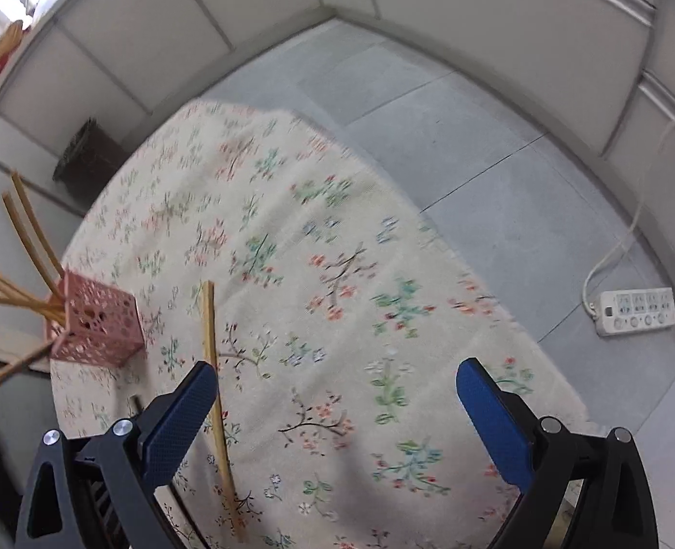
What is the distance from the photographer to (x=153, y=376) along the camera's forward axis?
24.8cm

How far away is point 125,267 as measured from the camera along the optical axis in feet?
1.013

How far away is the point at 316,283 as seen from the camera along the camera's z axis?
225mm

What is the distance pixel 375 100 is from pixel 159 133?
0.499 m

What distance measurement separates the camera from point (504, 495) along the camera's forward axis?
13.3 centimetres

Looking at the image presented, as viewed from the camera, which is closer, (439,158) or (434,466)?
(434,466)

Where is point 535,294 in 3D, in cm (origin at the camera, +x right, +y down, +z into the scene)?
(31.8, 3.0, 40.3)

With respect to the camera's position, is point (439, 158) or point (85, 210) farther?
point (85, 210)

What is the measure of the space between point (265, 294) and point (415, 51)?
851 millimetres

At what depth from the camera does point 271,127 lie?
0.309 m

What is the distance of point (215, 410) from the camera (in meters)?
0.213

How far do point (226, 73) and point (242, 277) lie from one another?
1108 mm

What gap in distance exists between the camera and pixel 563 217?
420 millimetres

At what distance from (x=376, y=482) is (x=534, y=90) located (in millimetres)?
658

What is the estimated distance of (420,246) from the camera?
211 mm

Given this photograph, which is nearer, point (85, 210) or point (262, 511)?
point (262, 511)

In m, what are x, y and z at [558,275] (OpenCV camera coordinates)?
(0.369, -0.001, 0.397)
